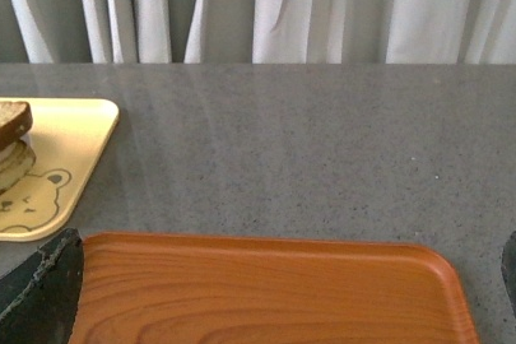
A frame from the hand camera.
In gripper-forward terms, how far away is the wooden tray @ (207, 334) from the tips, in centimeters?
15.6 cm

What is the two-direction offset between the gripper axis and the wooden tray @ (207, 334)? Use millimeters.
Left 39 mm, down 227 mm

